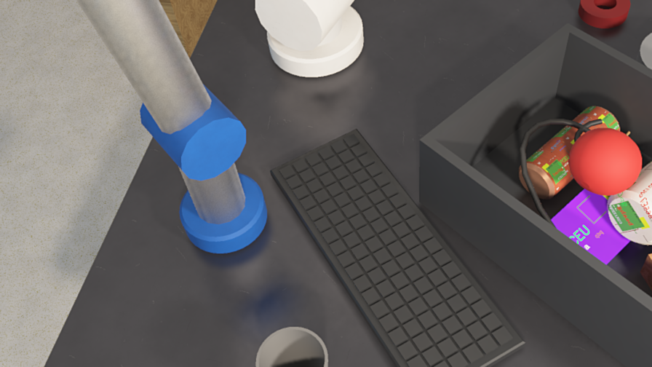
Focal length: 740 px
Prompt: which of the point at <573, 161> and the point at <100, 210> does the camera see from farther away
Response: the point at <100, 210>

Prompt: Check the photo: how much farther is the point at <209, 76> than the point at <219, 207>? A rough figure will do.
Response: approximately 228 millimetres

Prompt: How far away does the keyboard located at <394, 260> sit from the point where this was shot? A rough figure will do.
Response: approximately 862 millimetres

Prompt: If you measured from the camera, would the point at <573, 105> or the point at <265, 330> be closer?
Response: the point at <265, 330>

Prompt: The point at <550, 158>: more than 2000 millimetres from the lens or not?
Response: no

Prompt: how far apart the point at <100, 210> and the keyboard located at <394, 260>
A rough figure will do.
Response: approximately 1145 millimetres

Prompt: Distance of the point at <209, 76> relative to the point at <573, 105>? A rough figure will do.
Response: approximately 513 millimetres

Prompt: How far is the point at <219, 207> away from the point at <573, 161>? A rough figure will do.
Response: approximately 398 millimetres

